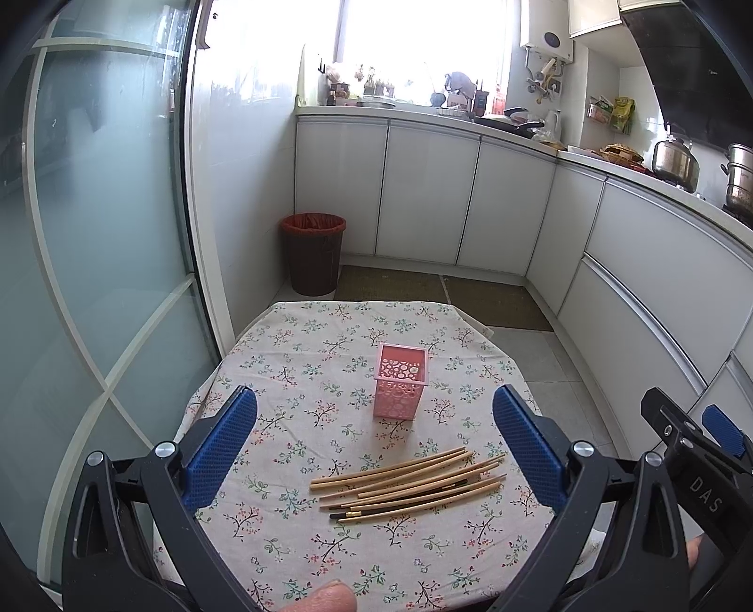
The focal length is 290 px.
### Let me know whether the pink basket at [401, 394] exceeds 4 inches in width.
no

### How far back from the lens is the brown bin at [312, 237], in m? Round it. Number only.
1.05

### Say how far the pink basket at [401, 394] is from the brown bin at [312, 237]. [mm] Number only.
792

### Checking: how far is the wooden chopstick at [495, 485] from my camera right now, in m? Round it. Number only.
0.35

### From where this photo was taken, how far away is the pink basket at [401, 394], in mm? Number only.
418

